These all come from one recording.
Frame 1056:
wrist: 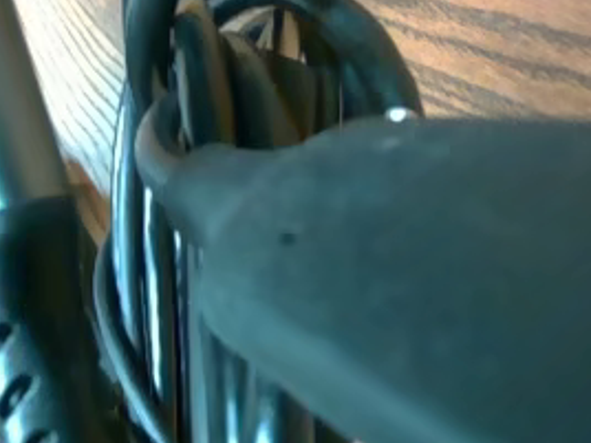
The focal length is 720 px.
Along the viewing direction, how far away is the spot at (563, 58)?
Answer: Roughly 19.0 cm
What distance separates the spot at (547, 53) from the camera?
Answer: Roughly 19.3 cm
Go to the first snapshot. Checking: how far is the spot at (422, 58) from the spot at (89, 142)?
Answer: Roughly 20.7 cm
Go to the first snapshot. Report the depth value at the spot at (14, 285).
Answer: Roughly 6.9 cm
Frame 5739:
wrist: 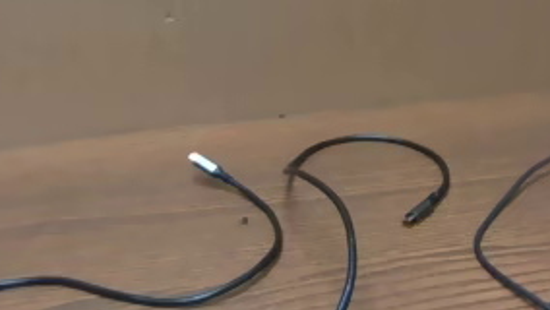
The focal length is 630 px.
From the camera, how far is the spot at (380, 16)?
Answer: Roughly 61.7 cm
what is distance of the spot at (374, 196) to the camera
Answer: Roughly 49.4 cm
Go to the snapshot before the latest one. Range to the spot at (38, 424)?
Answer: Roughly 6.8 cm
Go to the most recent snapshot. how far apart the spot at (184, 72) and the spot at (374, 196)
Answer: Roughly 23.2 cm
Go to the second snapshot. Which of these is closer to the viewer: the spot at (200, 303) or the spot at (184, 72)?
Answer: The spot at (200, 303)
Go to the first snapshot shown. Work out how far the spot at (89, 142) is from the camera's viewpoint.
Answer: Roughly 36.9 cm
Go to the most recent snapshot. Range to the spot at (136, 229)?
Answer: Roughly 47.0 cm
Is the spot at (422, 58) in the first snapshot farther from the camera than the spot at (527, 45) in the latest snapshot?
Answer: No
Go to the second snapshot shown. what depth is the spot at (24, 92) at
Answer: Roughly 59.5 cm
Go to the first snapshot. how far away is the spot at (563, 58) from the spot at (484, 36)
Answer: Roughly 2.6 cm
